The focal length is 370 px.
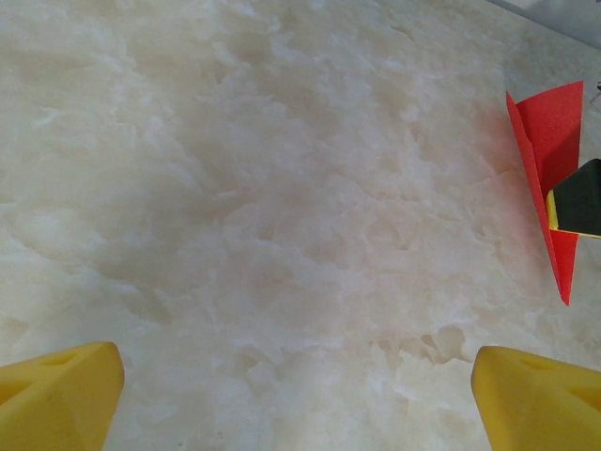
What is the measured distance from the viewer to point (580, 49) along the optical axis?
20.11 inches

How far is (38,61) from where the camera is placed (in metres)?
0.24

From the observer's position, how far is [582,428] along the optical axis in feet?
0.20

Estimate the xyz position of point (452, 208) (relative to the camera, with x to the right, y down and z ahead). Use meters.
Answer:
(0.137, -0.018, 0.319)

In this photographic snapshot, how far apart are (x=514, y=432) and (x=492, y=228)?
0.28 m

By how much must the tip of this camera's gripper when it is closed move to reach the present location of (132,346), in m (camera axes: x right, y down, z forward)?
(-0.089, 0.030, 0.107)

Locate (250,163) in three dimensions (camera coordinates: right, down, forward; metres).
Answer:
(-0.032, -0.047, 0.265)

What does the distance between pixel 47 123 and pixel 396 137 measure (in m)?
0.26

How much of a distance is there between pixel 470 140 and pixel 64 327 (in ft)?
1.20

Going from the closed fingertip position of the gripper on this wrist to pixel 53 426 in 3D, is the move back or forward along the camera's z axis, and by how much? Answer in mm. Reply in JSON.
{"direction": "back", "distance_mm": 23}

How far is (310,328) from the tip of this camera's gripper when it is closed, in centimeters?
14.8

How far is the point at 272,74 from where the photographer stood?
30.0 centimetres

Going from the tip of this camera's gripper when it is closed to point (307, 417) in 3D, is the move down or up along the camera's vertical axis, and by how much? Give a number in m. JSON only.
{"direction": "down", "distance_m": 0.078}

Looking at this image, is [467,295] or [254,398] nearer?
[254,398]

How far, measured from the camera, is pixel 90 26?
25.8 cm

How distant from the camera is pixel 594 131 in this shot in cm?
44.9

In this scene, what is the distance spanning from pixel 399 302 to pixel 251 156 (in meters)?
0.15

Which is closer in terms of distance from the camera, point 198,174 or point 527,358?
point 527,358

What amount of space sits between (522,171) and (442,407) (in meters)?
0.25

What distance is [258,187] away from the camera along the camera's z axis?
26.1 cm

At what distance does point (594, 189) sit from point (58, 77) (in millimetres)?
384

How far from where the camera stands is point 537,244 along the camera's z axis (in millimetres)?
342

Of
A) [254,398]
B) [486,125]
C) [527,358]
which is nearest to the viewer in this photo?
[527,358]

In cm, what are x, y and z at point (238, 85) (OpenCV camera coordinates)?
(-4.3, -11.1, 28.5)

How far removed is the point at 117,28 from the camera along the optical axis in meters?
0.27

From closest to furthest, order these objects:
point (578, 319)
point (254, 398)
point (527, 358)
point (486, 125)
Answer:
point (527, 358) → point (254, 398) → point (578, 319) → point (486, 125)

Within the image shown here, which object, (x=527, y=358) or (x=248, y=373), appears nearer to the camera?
(x=527, y=358)
